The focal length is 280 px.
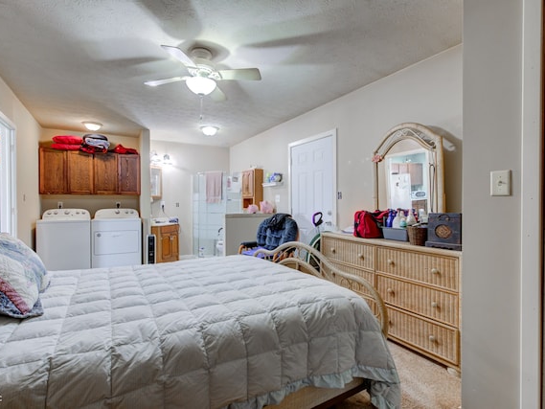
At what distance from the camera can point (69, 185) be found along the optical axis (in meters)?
4.59

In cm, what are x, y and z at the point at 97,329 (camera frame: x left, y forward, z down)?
(68, 107, 49)

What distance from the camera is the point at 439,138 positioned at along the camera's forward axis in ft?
7.97

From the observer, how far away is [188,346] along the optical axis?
3.43 ft

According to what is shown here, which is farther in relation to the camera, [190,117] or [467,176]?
[190,117]

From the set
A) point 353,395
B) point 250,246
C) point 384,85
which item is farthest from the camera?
point 250,246

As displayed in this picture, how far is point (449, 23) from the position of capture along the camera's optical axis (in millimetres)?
2083

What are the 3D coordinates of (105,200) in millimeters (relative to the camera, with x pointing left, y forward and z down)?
(3115, 5146, -72)

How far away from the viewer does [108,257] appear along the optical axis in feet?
14.9

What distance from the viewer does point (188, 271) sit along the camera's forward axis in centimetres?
200

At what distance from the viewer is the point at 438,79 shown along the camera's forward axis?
2534mm

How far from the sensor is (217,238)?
5625mm

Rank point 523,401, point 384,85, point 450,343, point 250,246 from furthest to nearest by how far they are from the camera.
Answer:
point 250,246 > point 384,85 > point 450,343 > point 523,401

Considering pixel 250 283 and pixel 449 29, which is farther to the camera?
pixel 449 29

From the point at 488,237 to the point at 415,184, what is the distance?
1371mm

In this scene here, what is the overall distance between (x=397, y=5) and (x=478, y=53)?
2.61ft

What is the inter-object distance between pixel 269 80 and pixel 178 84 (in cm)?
101

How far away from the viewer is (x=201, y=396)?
1.03m

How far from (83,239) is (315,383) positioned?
14.6ft

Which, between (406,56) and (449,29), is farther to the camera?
(406,56)

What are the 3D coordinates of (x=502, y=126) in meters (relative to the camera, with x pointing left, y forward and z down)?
(-1.03, 1.30, -0.35)

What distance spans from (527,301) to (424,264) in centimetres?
95

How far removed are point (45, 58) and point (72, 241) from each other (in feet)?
9.41
